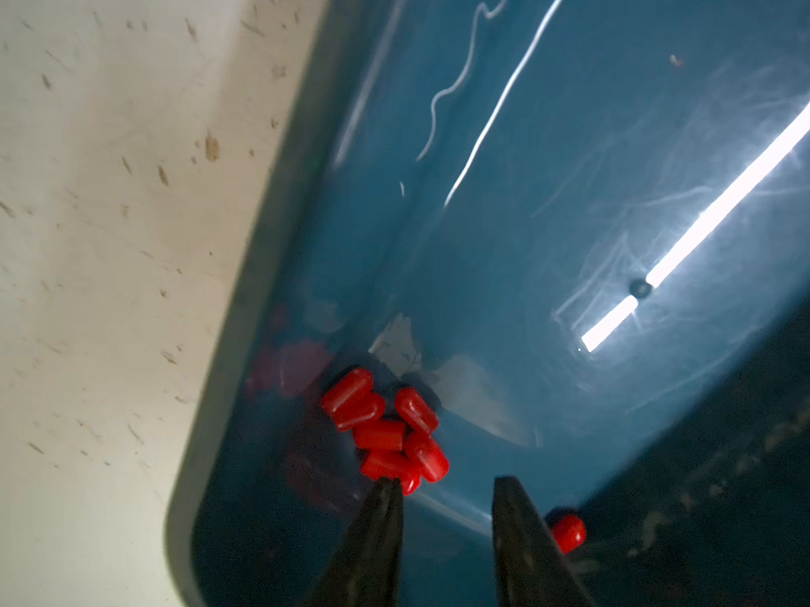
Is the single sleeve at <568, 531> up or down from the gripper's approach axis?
Down.
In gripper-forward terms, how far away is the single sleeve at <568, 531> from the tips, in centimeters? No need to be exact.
2cm.
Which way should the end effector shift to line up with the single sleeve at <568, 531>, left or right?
Right.
